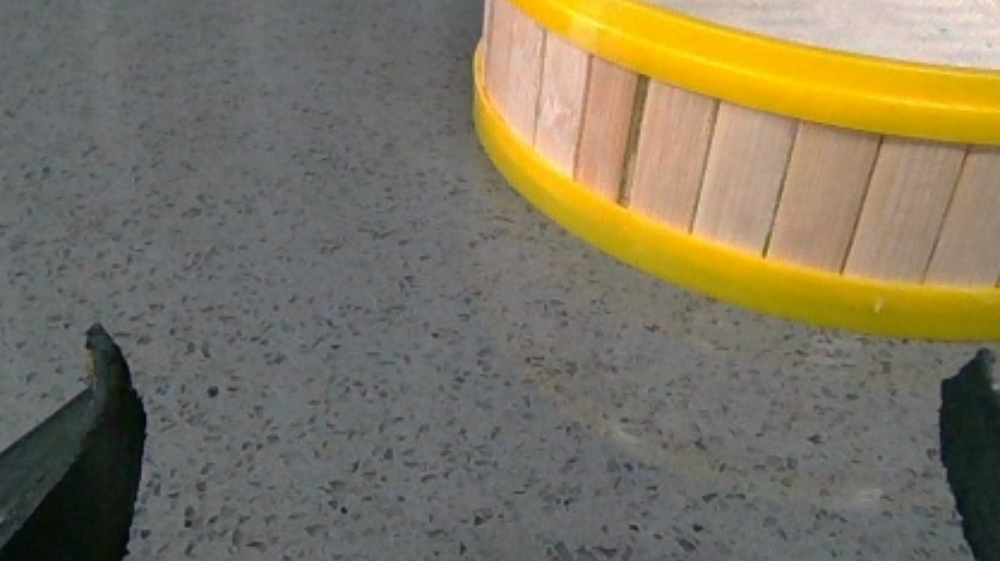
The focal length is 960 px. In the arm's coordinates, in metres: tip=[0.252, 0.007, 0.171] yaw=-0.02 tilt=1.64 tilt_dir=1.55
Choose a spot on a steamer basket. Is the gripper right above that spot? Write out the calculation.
Steamer basket: at (802, 181)
Spot straight below the gripper: below the picture
Gap right in the picture ≈ 0.071 m
Gap up in the picture ≈ 0.109 m
Picture right, in the arm's axes = (cos(yaw), sin(yaw)) = (cos(-0.02), sin(-0.02)) = (1.000, -0.020)
Picture up, in the arm's axes = (-sin(yaw), cos(yaw)) = (0.020, 1.000)
Move = gap right * picture right + gap up * picture up = 0.071 * (1.000, -0.020) + 0.109 * (0.020, 1.000) = (0.073, 0.108) m
Goal = tip + move = (0.252, 0.007) + (0.073, 0.108) = (0.325, 0.115) m
Distance to move = sqrt(0.073^2 + 0.108^2) = 0.130 m
Lined up (within 0.02 m)? 0.130 >= 0.02, so no
